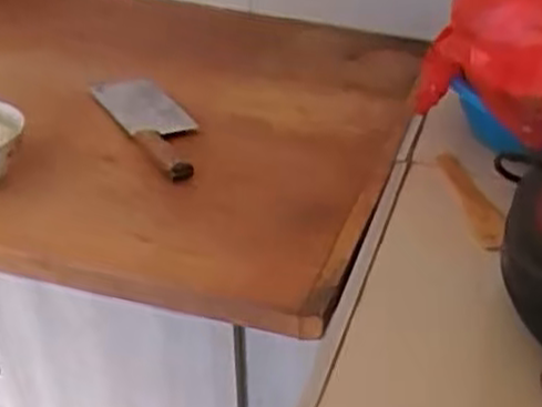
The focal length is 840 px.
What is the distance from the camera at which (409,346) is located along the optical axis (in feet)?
2.902

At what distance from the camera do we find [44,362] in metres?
1.199

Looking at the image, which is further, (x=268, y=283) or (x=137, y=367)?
(x=137, y=367)

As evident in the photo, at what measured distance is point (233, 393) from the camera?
3.540 feet

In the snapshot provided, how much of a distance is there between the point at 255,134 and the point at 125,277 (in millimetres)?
397

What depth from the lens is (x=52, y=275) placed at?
3.018ft

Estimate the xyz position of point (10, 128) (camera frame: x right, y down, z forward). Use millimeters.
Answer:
(-301, -84, 1032)

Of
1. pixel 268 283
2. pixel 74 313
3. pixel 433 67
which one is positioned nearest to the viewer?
pixel 268 283

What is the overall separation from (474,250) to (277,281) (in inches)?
8.97

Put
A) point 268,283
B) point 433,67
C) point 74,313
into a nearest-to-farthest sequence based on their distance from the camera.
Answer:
point 268,283
point 433,67
point 74,313

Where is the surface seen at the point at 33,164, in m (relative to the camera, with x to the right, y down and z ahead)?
(-0.306, -0.046, 1.141)

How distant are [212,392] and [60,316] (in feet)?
0.729

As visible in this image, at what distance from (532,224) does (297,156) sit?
0.506 meters

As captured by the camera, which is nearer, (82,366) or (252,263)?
(252,263)

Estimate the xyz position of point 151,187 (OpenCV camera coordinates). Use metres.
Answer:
(-0.144, -0.016, 1.054)

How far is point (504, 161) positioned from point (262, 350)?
39.8 centimetres

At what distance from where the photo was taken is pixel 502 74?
938mm

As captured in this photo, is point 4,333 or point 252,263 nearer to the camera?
point 252,263

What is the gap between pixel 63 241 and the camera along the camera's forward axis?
0.926 metres

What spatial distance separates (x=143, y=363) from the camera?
1.112 m

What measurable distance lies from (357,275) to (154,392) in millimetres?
442

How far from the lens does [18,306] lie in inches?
45.09

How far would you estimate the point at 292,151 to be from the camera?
1.203m
